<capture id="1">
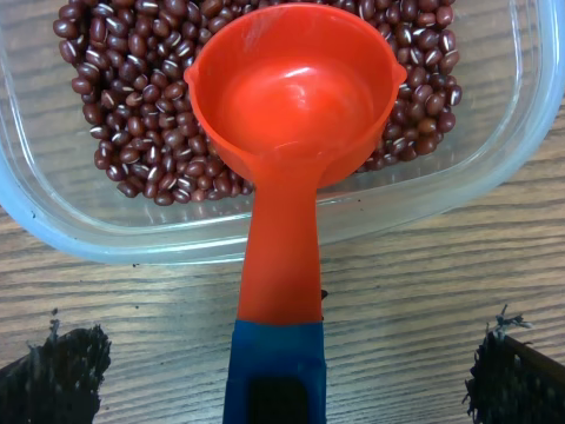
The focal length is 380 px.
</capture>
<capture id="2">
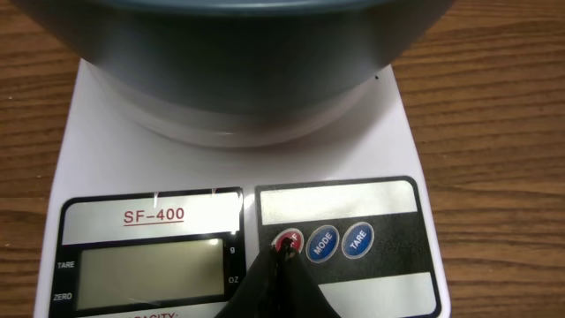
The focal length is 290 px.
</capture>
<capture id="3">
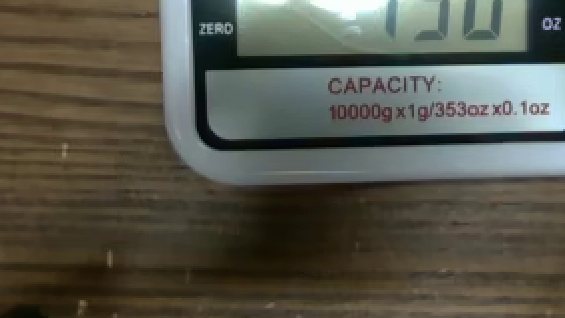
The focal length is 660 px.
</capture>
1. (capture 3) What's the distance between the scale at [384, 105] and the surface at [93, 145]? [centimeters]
5.9 centimetres
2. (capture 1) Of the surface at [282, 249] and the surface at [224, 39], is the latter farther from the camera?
yep
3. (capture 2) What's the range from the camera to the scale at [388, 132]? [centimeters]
13.0 centimetres
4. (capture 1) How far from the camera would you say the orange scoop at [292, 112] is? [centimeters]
12.3 centimetres
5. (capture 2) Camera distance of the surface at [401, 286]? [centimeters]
10.9 centimetres
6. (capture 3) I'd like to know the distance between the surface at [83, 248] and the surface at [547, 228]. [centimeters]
9.3 centimetres
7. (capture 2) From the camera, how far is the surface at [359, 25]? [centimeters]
5.3 centimetres
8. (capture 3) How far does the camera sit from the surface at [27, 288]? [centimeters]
13.7 centimetres
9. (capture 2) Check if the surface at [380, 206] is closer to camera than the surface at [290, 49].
nope
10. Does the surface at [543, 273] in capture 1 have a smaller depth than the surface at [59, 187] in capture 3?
nope
